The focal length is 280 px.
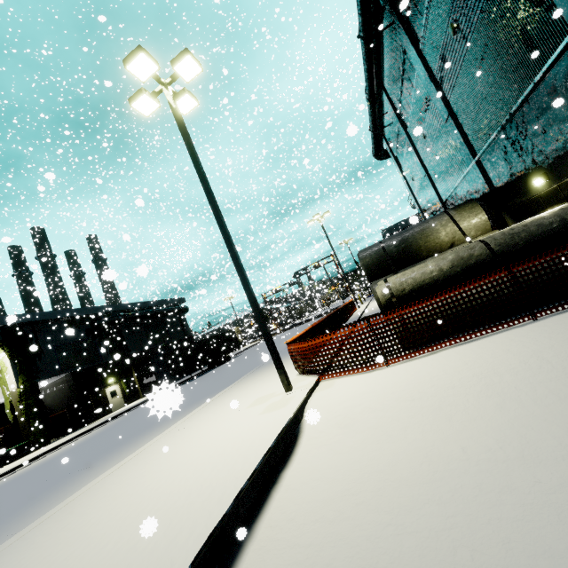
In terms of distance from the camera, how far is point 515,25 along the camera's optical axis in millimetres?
7527

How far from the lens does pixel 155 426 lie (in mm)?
12266

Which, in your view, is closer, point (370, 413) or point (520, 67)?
point (370, 413)

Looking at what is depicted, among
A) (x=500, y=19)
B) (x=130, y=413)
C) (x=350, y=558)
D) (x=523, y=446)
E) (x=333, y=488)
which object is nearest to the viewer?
(x=350, y=558)

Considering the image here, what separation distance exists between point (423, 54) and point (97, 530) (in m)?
19.2

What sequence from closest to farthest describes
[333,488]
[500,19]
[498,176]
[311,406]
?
[333,488] < [311,406] < [500,19] < [498,176]

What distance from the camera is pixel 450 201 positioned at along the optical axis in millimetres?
18766

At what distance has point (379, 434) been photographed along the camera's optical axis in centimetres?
436

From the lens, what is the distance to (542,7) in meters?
6.57

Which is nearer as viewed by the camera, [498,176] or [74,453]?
[498,176]

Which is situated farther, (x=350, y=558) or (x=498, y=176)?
(x=498, y=176)

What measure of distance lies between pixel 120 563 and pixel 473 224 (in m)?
14.7

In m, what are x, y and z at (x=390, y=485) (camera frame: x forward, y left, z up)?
(3.31, -1.24, -2.35)

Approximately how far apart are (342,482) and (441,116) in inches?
637

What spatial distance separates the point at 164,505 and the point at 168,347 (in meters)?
36.5

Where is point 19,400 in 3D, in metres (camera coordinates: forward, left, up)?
(21.53, 20.08, -8.85)

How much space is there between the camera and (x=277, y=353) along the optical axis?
25.1 feet

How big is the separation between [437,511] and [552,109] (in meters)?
10.2

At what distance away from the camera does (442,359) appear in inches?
221

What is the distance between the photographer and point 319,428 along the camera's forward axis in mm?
5402

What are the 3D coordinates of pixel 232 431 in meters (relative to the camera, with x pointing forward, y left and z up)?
(6.15, 1.12, -3.20)

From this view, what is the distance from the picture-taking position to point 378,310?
20.0 meters

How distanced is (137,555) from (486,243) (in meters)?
8.67
